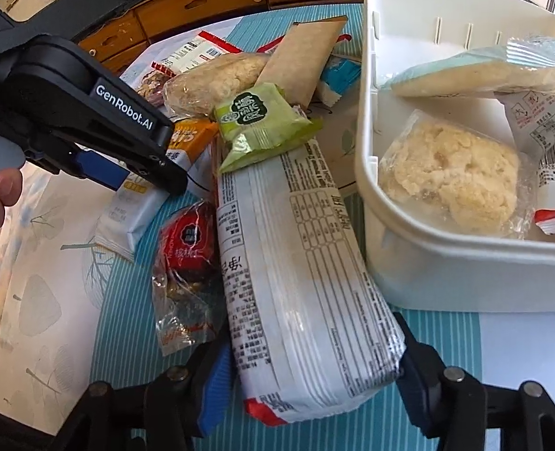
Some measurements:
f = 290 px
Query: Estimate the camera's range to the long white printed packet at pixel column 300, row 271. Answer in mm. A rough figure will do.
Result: About 101mm.
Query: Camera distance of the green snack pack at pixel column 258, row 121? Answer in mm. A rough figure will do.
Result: About 129mm.
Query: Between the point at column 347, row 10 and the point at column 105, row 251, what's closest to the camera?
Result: The point at column 105, row 251.
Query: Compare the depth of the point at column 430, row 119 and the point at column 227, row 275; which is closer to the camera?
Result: The point at column 227, row 275.
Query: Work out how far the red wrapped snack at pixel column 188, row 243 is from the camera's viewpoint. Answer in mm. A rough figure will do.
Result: About 136mm.
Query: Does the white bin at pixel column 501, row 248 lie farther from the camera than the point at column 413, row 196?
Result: No.
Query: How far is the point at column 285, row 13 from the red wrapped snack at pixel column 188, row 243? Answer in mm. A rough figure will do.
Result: About 418mm.
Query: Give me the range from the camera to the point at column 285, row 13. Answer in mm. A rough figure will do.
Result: About 366mm.
